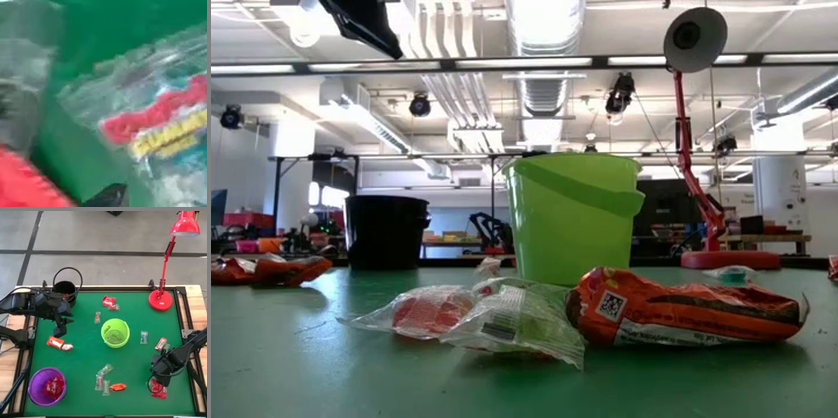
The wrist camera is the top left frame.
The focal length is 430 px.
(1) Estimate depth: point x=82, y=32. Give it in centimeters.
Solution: Approximately 10.2 cm
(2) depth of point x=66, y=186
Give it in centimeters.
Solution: Approximately 12.4 cm
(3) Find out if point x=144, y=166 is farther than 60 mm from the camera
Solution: Yes
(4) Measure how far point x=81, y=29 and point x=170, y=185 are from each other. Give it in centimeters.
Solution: Approximately 4.6 cm
